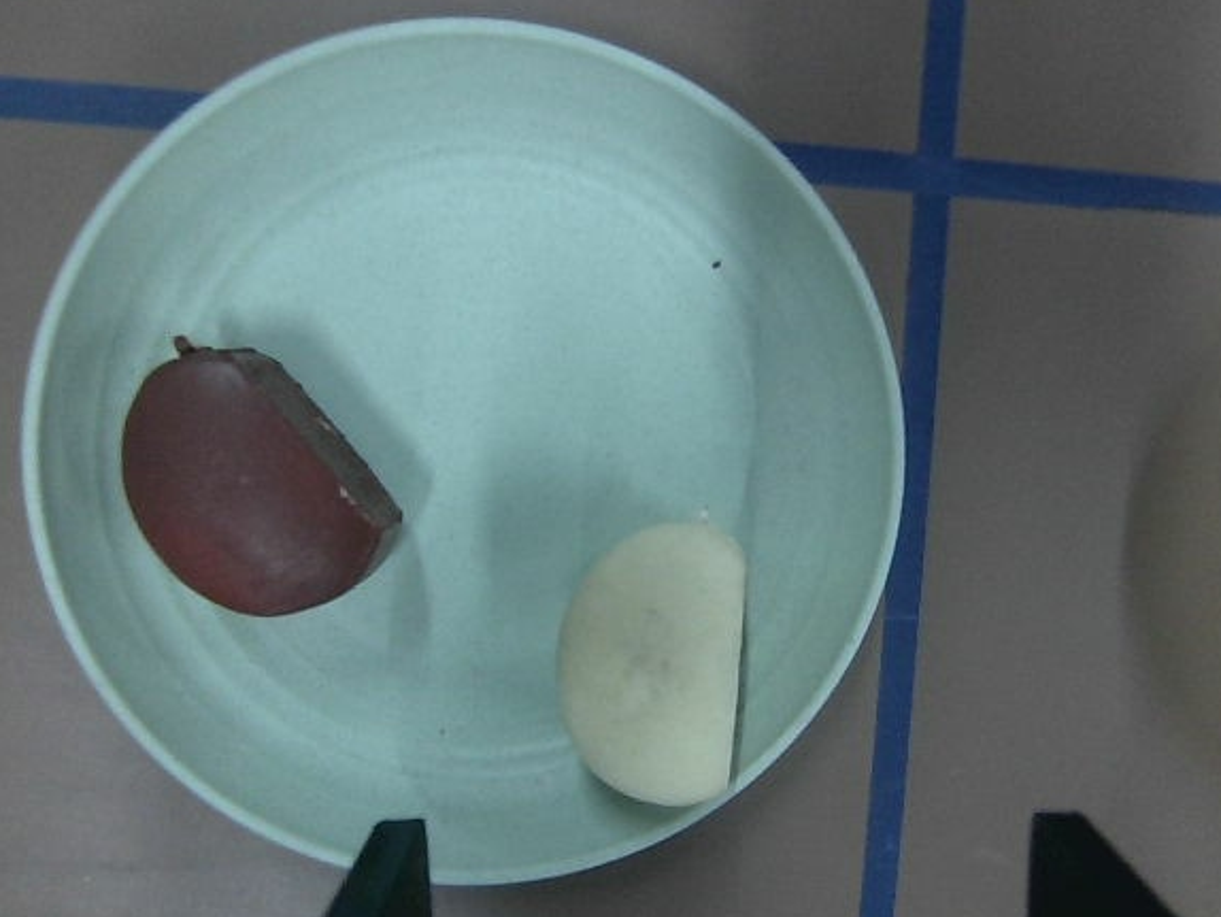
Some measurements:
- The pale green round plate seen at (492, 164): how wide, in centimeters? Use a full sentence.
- The span of the pale green round plate seen at (492, 164) from edge to edge is 19.8 centimeters.
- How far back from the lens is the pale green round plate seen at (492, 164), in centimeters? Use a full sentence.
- Looking through the camera, the pale green round plate seen at (492, 164) is about 24.0 centimeters away.
